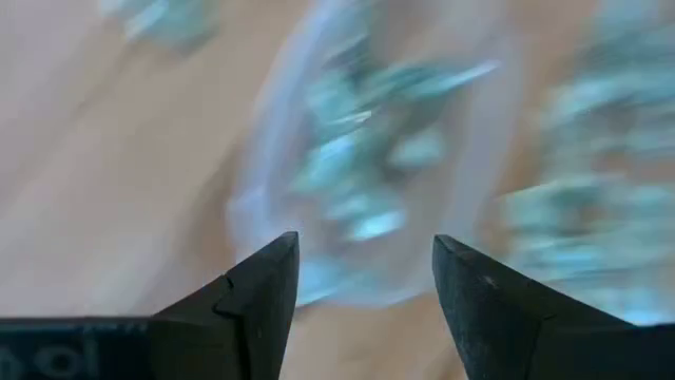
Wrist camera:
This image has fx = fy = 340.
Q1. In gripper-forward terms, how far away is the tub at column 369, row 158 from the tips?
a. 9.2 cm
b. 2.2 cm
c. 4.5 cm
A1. a

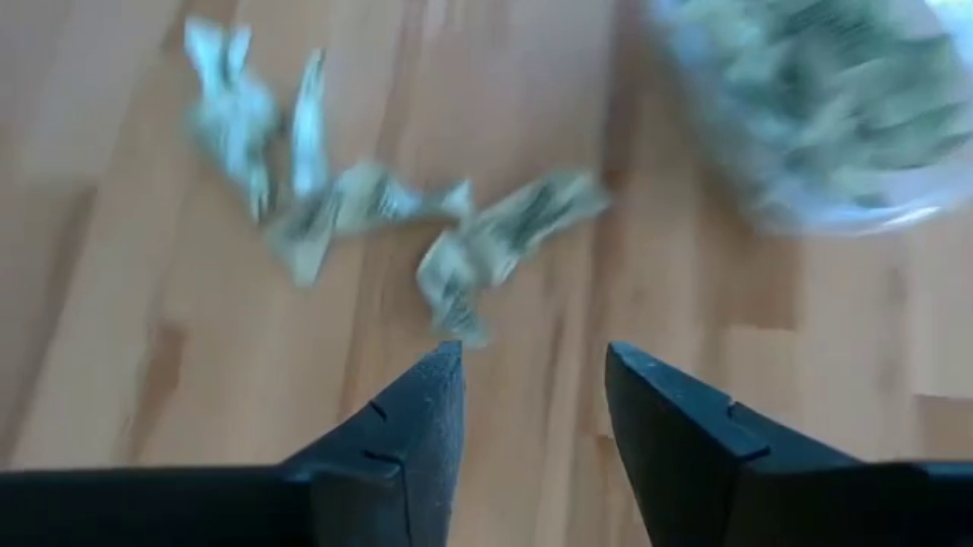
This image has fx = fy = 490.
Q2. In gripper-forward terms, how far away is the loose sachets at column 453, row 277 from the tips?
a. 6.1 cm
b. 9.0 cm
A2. b

